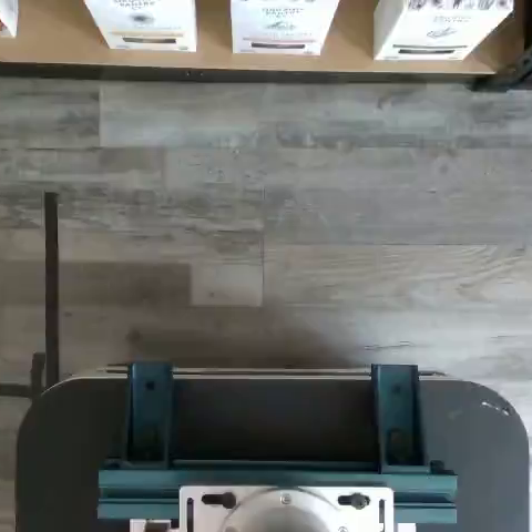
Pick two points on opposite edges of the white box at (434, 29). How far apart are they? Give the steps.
Actual span ≈ 14.7 cm
Opposite edges: (375, 29), (493, 29)
Apparent span = 493 - 375 = 118 px
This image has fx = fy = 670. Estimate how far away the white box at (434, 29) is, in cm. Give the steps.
Depth = focal length × actual span / apparent span = 670 × 14.7 / 118 = 83.5 cm
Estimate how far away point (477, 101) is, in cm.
98.6
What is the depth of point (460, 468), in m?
0.664
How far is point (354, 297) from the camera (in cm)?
98.5
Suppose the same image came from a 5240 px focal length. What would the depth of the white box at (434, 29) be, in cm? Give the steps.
Depth = focal length × actual span / apparent span = 5240 × 14.7 / 118 = 652.8 cm
